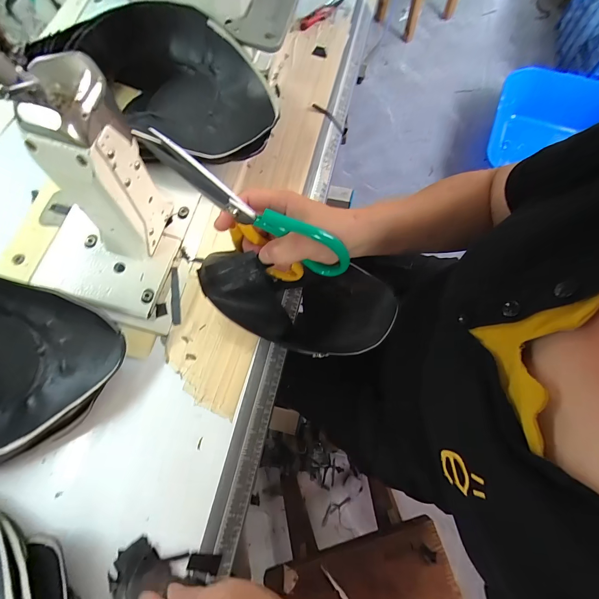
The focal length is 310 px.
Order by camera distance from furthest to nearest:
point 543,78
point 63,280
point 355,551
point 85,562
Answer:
point 543,78
point 355,551
point 63,280
point 85,562

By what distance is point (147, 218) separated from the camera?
331 millimetres

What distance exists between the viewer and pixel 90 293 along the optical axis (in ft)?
1.117

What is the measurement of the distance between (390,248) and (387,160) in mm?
1283

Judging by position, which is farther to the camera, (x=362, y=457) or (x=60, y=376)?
(x=362, y=457)

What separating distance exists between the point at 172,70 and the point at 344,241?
1.106 ft

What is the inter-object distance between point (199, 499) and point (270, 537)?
0.792 metres

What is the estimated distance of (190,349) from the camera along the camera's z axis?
1.128 ft

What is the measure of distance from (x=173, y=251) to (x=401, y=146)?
140.9cm

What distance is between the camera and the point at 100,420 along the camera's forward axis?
12.77 inches

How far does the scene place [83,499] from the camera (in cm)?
30.0

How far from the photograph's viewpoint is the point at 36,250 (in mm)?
360

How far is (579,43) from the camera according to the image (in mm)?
1161

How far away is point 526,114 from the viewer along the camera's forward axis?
1259mm

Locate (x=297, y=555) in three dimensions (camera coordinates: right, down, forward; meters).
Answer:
(-0.004, 0.504, 0.607)

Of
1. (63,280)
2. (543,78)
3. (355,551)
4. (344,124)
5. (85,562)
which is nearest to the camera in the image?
(85,562)

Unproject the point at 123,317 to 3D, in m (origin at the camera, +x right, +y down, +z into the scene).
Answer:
(-0.195, 0.020, 0.344)

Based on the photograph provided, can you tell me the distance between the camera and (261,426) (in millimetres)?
334

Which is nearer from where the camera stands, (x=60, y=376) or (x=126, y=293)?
(x=60, y=376)

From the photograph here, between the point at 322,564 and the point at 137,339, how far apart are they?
518 millimetres

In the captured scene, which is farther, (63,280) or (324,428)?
(324,428)

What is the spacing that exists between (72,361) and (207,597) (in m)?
0.240

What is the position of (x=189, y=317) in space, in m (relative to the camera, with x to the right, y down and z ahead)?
(-0.125, 0.021, 0.352)
